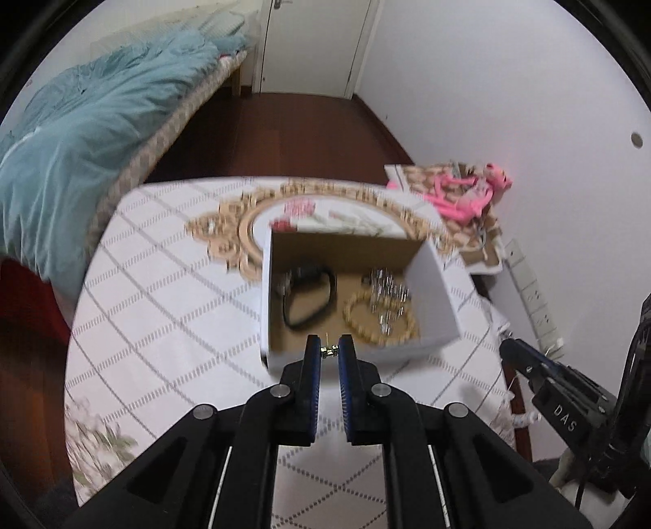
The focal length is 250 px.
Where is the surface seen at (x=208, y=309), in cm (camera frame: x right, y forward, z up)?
(-12.7, 24.4, -3.5)

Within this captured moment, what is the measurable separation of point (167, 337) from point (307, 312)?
0.506 ft

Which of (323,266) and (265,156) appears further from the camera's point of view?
(265,156)

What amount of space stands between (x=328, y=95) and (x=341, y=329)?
2.367 m

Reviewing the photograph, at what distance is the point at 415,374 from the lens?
0.249 meters

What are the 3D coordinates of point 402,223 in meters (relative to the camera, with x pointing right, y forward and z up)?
(0.119, 0.376, 0.084)

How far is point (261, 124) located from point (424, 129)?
0.993 metres

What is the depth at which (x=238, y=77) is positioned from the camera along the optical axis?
1.460m

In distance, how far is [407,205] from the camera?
40.6 centimetres

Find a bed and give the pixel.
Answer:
[81, 142]

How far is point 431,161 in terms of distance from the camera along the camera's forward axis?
1.099 meters

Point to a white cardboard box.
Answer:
[274, 285]

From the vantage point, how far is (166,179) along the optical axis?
0.938 metres

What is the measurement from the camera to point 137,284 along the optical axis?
0.236 meters

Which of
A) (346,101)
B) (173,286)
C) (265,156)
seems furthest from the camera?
(346,101)

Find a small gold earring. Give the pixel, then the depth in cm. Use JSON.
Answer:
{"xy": [328, 351], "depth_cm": 13.1}

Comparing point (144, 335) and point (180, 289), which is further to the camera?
point (180, 289)

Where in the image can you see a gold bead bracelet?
[379, 325]

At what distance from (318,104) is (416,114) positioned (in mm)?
956

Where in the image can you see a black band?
(313,297)

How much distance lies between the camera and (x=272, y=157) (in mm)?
1144

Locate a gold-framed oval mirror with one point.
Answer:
(244, 227)

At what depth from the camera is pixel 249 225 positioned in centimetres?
31.5
